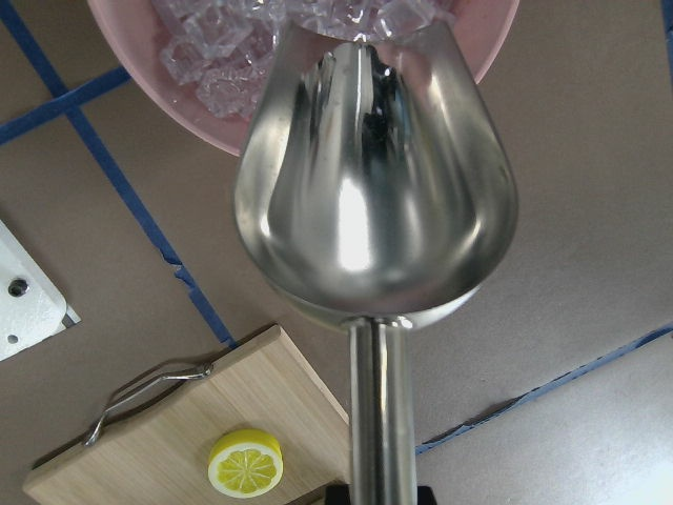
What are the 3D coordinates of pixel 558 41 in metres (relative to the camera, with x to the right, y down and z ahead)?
(0.154, -0.146, 0.338)

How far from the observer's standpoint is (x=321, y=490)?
1.416ft

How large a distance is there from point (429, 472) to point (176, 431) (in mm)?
246

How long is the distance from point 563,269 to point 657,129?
13.0 cm

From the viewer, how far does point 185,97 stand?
0.794 ft

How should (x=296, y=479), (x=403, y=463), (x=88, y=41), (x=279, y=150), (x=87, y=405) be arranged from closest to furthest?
(x=403, y=463) → (x=279, y=150) → (x=88, y=41) → (x=87, y=405) → (x=296, y=479)

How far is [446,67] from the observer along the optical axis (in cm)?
12.9

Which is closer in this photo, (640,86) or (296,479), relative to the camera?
(640,86)

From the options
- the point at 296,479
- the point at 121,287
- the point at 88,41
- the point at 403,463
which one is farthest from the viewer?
the point at 296,479

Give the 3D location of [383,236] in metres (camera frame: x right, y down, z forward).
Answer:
(0.011, -0.004, 0.121)

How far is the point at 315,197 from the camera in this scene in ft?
0.404

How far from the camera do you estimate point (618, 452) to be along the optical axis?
515mm

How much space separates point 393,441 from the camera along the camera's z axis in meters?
0.106

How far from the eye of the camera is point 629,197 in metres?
0.397

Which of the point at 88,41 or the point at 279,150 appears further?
the point at 88,41

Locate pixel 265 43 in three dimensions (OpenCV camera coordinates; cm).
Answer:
(-3.7, -10.7, 25.1)

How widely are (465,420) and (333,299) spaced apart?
38.7 cm

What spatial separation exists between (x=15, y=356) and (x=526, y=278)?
402mm

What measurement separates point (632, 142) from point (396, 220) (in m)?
0.344

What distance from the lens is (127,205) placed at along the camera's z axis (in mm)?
329

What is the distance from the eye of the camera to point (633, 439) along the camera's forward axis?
0.511m

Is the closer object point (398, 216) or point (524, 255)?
point (398, 216)

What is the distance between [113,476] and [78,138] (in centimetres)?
26.3
